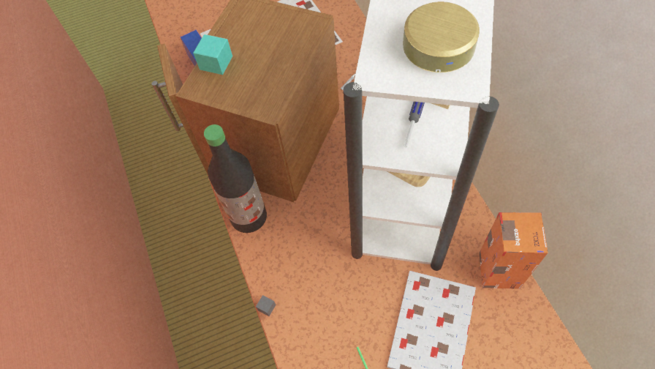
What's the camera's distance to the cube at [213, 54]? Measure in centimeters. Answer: 91.2cm
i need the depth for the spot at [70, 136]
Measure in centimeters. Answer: 153.2cm
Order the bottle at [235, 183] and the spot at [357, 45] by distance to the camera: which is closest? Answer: The bottle at [235, 183]
